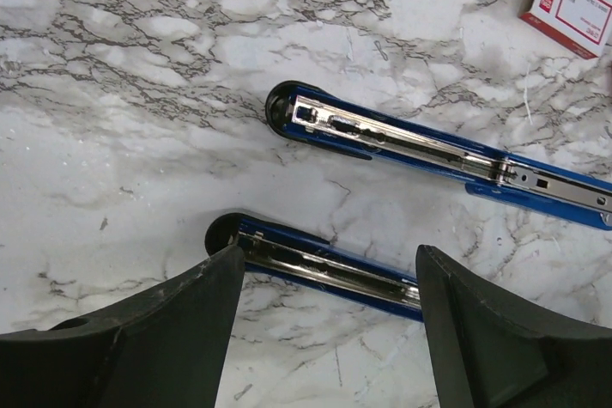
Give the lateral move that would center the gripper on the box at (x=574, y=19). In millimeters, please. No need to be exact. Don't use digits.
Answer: one hundred fifty-seven millimetres to the right
